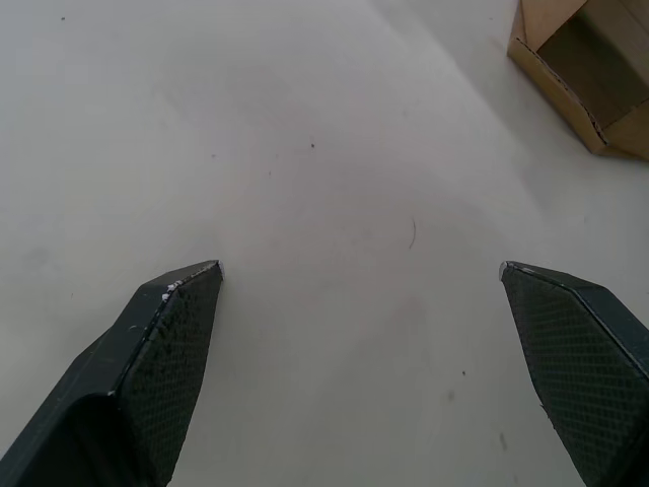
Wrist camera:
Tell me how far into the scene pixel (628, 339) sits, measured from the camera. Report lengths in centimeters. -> approximately 6.1 cm
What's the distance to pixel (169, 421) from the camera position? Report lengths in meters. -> approximately 0.068 m
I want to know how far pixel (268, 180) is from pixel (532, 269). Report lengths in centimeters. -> approximately 7.6 cm
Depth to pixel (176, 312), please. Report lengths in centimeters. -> approximately 7.1 cm
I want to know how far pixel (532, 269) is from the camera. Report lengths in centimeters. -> approximately 9.2 cm
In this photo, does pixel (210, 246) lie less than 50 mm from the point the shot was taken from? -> no
